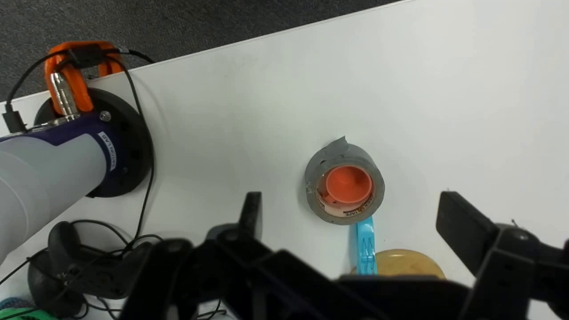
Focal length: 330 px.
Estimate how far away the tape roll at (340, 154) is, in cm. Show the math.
True span: about 11.1 cm
Opposite edges: (320, 150), (364, 219)
Span in the image = sqrt((364 - 320)^2 + (219 - 150)^2) = 82 px
Distance from the camera = focal length * true span / span in the image = 330 * 11.1 / 82 = 44.7 cm
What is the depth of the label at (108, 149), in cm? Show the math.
True span: about 5.0 cm
Opposite edges: (103, 132), (115, 168)
Span in the image = sqrt((115 - 103)^2 + (168 - 132)^2) = 38 px
Distance from the camera = focal length * true span / span in the image = 330 * 5.0 / 38 = 43.4 cm
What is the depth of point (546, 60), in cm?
41.0
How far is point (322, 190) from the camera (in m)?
0.433
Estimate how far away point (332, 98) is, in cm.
43.3
